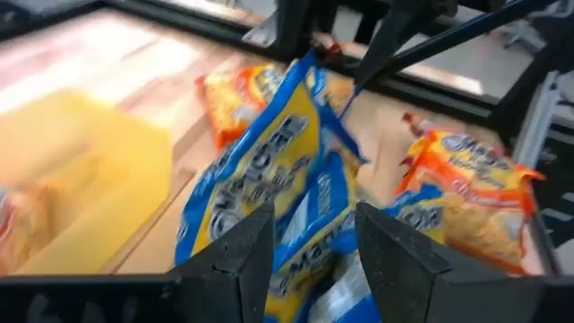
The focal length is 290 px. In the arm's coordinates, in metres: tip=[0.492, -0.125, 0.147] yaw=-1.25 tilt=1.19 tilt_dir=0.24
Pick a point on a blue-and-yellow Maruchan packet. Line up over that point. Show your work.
Blue-and-yellow Maruchan packet: at (303, 258)
Where the gripper would land: (283, 290)
Gap right in the image ≈ 0.010 m
Gap up in the image ≈ 0.015 m
Image right, in the arm's axes = (cos(yaw), sin(yaw)) = (cos(-1.25), sin(-1.25)) = (0.315, -0.949)
Image up, in the arm's axes = (-sin(yaw), cos(yaw)) = (0.949, 0.315)
Move = gap right · image right + gap up · image up = 0.010 · (0.315, -0.949) + 0.015 · (0.949, 0.315) = (0.017, -0.005) m
Goal = tip + move = (0.492, -0.125) + (0.017, -0.005) = (0.509, -0.130) m
Length of the move = √(0.017² + (-0.005)²) = 0.018 m
Lined up already (within 0.02 m)? 0.018 < 0.02, so yes
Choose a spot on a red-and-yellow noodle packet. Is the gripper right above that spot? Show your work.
Red-and-yellow noodle packet: at (482, 183)
Where the gripper would land: (283, 290)
Gap right in the image ≈ 0.200 m
Gap up in the image ≈ 0.129 m
Image right, in the arm's axes = (cos(yaw), sin(yaw)) = (cos(-1.25), sin(-1.25)) = (0.315, -0.949)
Image up, in the arm's axes = (-sin(yaw), cos(yaw)) = (0.949, 0.315)
Move = gap right · image right + gap up · image up = 0.200 · (0.315, -0.949) + 0.129 · (0.949, 0.315) = (0.185, -0.149) m
Goal = tip + move = (0.492, -0.125) + (0.185, -0.149) = (0.677, -0.274) m
Length of the move = √(0.185² + (-0.149)²) = 0.238 m
Lined up (within 0.02 m)? 0.238 ≥ 0.02, so no
